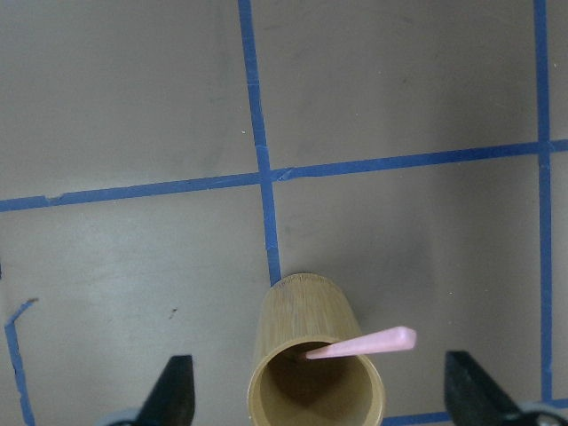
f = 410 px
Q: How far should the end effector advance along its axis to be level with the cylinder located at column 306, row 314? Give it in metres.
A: 0.108 m
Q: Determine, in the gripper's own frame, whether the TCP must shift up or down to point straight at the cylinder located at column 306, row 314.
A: Down
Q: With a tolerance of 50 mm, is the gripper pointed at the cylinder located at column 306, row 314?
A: Yes
